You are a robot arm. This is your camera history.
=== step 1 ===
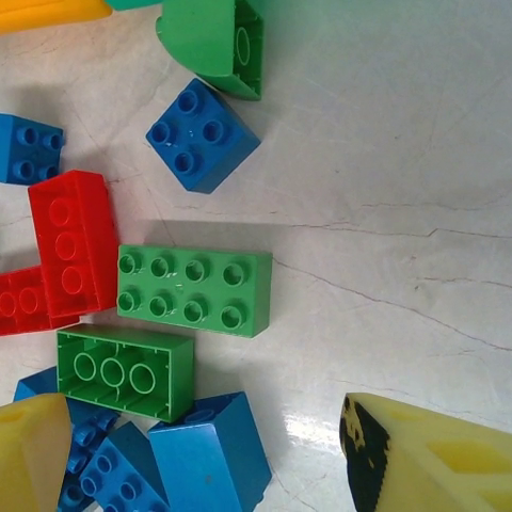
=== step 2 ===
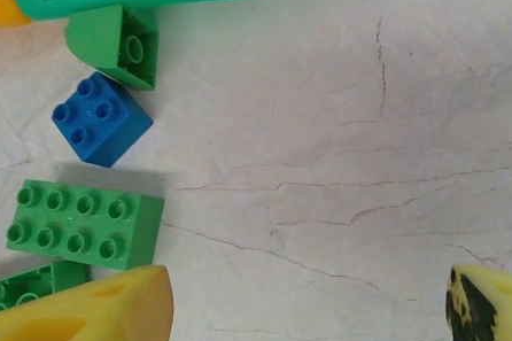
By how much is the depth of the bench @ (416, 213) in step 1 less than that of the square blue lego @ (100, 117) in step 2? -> 5.4 centimeters
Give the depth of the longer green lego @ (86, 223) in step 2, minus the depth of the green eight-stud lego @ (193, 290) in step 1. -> 2.6 centimeters
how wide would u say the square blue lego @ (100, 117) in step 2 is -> 3.7 centimeters
